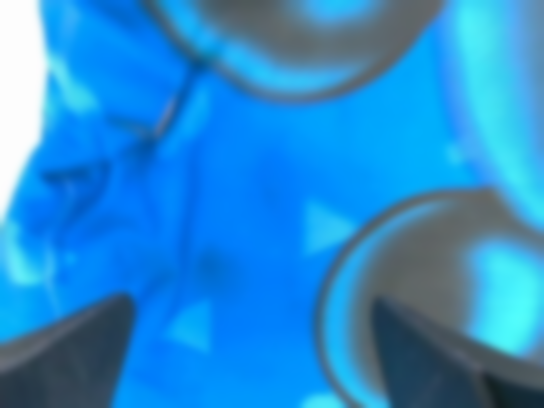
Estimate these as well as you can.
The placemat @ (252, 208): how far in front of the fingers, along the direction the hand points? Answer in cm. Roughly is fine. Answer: 7
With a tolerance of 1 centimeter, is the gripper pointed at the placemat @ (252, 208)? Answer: no
